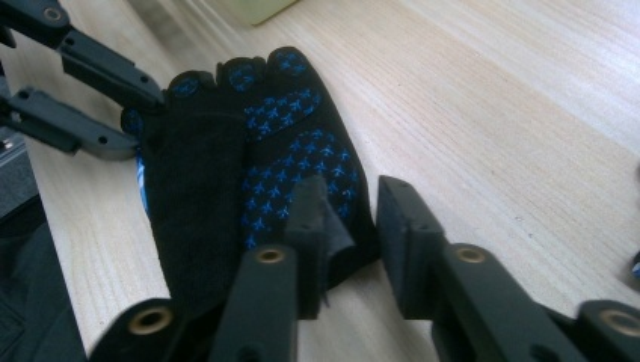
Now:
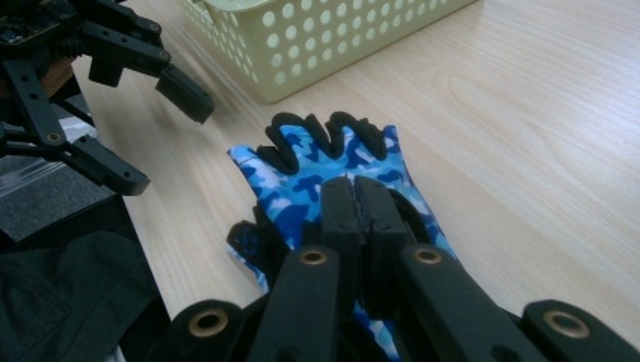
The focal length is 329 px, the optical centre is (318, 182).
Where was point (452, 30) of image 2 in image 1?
out of view
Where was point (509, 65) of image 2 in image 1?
out of view
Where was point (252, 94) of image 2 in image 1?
[226, 14]
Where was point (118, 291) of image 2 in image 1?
hidden
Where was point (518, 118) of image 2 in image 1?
out of view
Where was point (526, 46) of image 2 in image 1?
out of view
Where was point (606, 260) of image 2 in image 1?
out of view
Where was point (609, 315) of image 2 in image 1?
out of view
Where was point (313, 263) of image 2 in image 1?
on the gripper
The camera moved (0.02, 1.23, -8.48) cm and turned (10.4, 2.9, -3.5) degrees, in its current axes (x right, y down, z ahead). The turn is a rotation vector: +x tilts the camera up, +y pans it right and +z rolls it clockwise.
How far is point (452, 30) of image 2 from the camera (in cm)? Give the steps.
In image 1: out of view, so can't triangulate
Depth by eye ≈ 30.6 cm
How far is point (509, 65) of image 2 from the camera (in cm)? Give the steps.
In image 1: out of view, so can't triangulate
Depth by eye ≈ 27.0 cm
